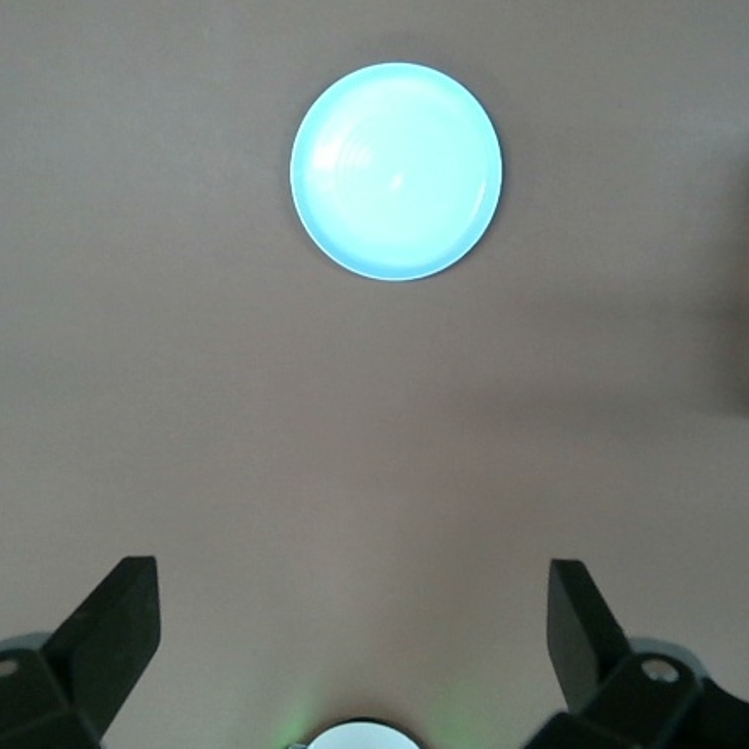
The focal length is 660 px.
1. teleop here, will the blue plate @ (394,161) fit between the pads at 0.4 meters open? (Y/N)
Y
